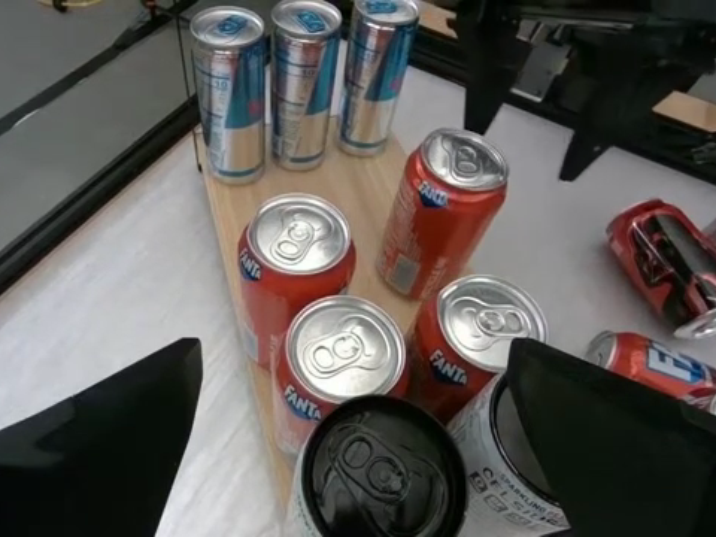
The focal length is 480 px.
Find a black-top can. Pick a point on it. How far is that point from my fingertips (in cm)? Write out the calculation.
Where the fingertips would meet: pixel (351, 357), depth ≈ 11.0 cm
Black-top can: pixel (381, 466), depth ≈ 15.7 cm
Forward = object depth − fingertip depth = 15.7 − 11.0 = 4.7 cm
Right of the fingertips ≈ 1.4 cm
Down from the fingertips ≈ 4.4 cm
Straight-line distance = √(forward² + right² + down²) = √(4.7² + 1.4² + 4.4²) = 6.6 cm
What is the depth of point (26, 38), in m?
2.127
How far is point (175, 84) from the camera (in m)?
2.029
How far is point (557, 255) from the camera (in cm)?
47.6
